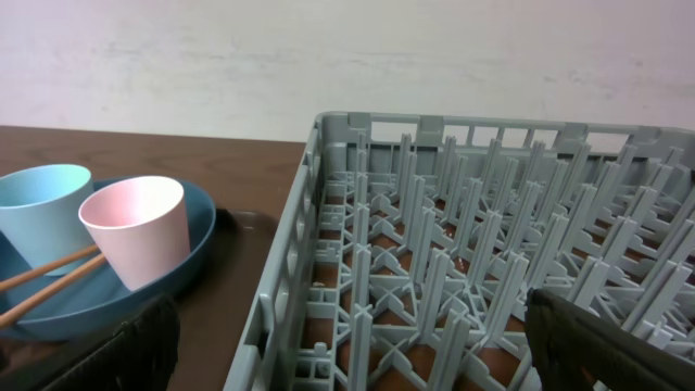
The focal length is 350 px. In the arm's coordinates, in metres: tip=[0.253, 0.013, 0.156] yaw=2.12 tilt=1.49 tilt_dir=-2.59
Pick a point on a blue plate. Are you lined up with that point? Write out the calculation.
Blue plate: at (71, 320)
Going straight down, the gripper lands: below the picture
Offset right in the picture ~ -0.184 m
Offset up in the picture ~ 0.096 m
Picture right, in the arm's axes = (cos(yaw), sin(yaw)) = (cos(2.12), sin(2.12)) = (-0.522, 0.853)
Picture up, in the arm's axes = (-sin(yaw), cos(yaw)) = (-0.853, -0.522)
Move = offset right * picture right + offset up * picture up = -0.184 * (-0.522, 0.853) + 0.096 * (-0.853, -0.522) = (0.014, -0.207) m
Goal = tip + move = (0.253, 0.013) + (0.014, -0.207) = (0.267, -0.194) m
Length of the move = sqrt(0.014**2 + (-0.207)**2) = 0.207 m
Lined up (within 0.02 m)? 0.207 >= 0.02, so no
